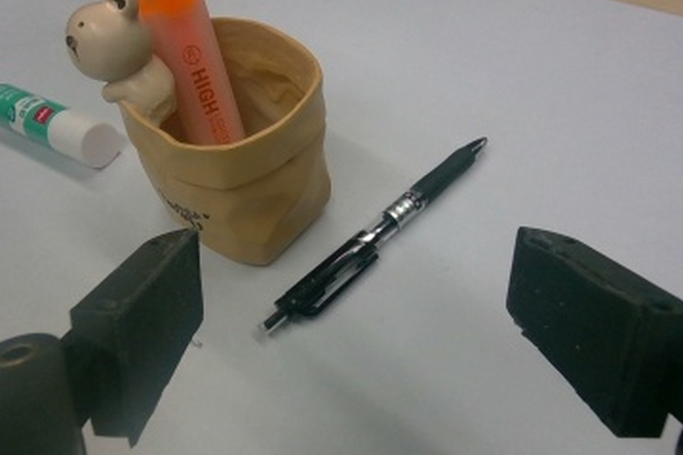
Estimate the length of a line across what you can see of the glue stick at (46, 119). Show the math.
Physical span ~ 2.4 cm
Endpoints: (37, 141), (54, 101)
Span in pixels = sqrt((54 - 37)**2 + (141 - 101)**2) = 43 px
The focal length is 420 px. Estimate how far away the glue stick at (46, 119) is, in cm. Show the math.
Depth = focal length * physical span / span in pixels = 420 * 2.4 / 43 = 23.4 cm
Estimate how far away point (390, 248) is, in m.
0.190
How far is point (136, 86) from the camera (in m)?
0.137
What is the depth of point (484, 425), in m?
0.147
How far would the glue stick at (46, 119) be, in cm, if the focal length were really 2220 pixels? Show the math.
Depth = focal length * physical span / span in pixels = 2220 * 2.4 / 43 = 123.9 cm
